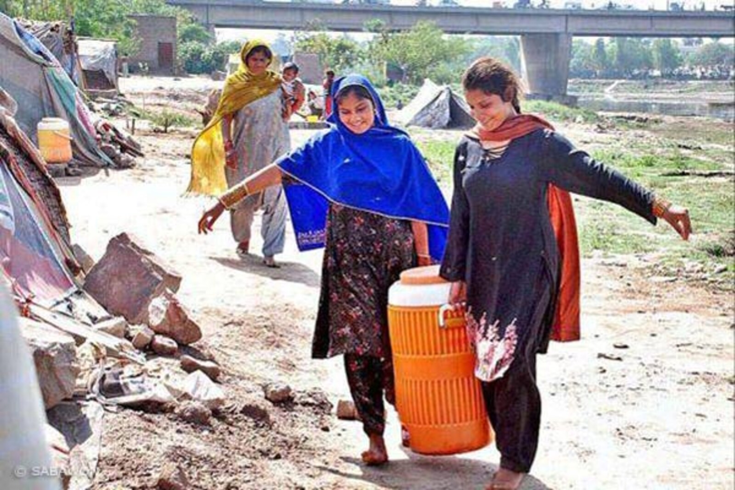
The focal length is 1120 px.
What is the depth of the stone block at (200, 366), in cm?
506.6
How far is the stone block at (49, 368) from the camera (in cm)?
373.8
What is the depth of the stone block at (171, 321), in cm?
522.3
